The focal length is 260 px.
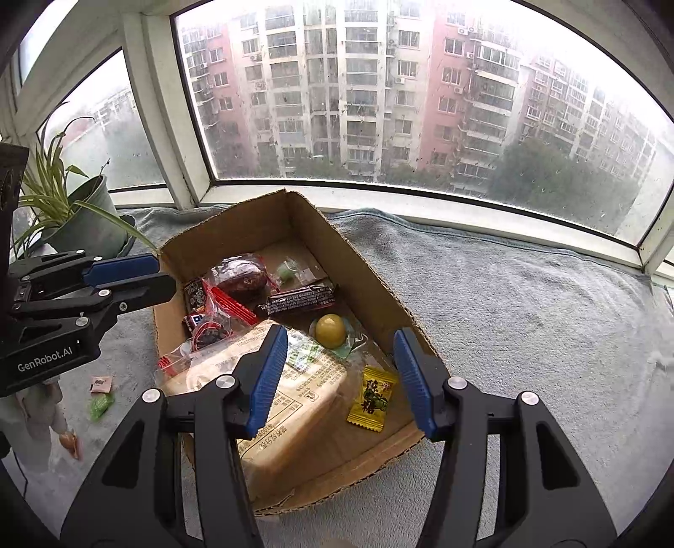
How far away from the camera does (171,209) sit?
0.342 m

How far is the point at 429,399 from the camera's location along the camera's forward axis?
6.9 cm

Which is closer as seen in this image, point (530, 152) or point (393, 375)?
point (393, 375)

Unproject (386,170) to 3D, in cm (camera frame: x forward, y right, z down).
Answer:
(31.4, 6.2, -12.4)

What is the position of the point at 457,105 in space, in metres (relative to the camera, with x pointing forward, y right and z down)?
(0.227, 0.133, -0.180)

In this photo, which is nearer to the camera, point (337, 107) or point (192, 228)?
point (192, 228)

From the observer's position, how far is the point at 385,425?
169 mm

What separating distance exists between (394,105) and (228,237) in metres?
0.237

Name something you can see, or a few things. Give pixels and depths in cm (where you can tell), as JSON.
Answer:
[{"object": "pink sweet", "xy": [101, 384]}, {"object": "grey cloth", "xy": [505, 303], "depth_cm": 23.7}, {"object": "big biscuit pack", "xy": [286, 404], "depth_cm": 12.5}, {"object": "green sweet", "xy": [101, 405]}]

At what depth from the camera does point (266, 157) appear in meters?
0.326

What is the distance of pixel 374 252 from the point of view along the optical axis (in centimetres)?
28.8

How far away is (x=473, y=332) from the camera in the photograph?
22.0 cm

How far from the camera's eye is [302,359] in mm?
163

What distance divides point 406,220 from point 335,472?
27.7 centimetres

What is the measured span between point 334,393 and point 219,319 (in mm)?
101

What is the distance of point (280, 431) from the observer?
11.3 centimetres

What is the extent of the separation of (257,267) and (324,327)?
82mm

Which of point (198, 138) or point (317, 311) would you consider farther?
point (198, 138)
